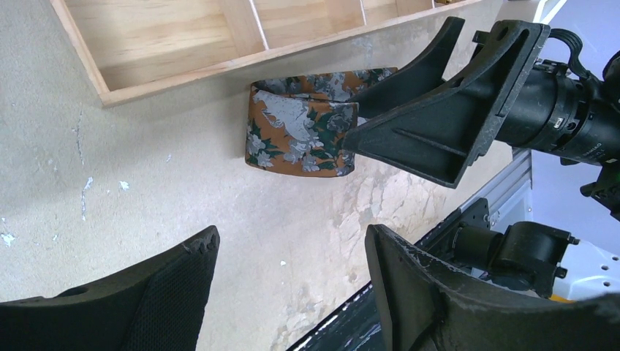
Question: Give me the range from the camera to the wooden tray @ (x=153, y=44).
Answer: Roughly 22.8 centimeters.

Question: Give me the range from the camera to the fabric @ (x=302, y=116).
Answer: Roughly 23.6 centimeters.

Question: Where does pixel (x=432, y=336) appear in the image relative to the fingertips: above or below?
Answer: Below.

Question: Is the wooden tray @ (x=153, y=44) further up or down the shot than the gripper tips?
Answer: Up.

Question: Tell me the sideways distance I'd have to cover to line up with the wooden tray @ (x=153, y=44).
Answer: Left 11.0 centimeters.

